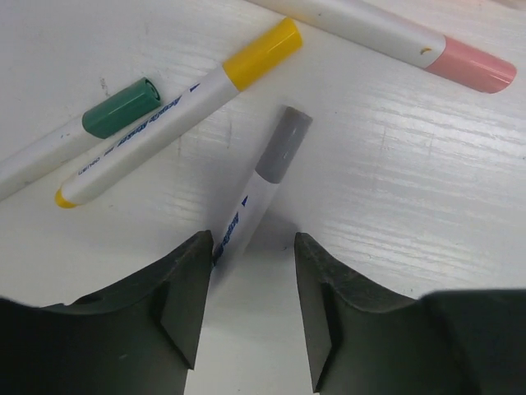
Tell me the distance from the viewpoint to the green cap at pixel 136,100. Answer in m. About 0.12 meters.
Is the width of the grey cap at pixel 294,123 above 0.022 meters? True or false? False.
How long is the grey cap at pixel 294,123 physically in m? About 0.03 meters.
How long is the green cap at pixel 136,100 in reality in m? About 0.03 meters.
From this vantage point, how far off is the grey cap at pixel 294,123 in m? About 0.13 meters.
